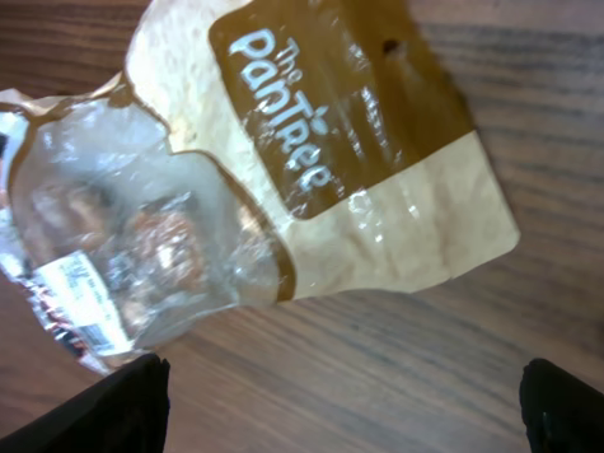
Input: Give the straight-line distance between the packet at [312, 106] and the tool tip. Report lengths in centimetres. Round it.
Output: 9
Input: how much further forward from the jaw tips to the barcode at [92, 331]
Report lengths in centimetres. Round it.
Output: 7
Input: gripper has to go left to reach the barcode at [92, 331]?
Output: Yes.
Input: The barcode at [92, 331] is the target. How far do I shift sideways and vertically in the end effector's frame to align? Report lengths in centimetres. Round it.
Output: left by 12, down by 5
